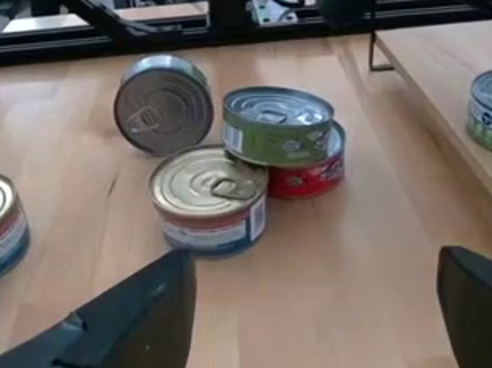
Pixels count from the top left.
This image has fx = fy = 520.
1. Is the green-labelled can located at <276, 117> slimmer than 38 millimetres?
Nope.
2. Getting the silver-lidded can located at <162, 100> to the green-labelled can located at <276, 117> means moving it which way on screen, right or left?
Right.
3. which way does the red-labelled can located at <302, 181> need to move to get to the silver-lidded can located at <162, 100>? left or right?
Left.
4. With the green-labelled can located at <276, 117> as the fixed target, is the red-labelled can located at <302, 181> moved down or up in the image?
Up.
